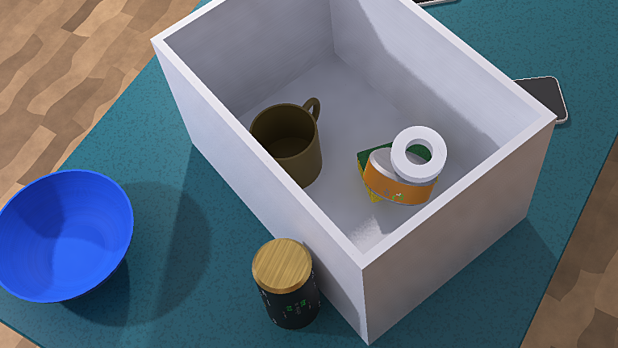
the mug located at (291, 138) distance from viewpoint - 104.7 cm
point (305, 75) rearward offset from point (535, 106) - 32.5 cm
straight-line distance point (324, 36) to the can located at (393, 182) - 29.7 cm
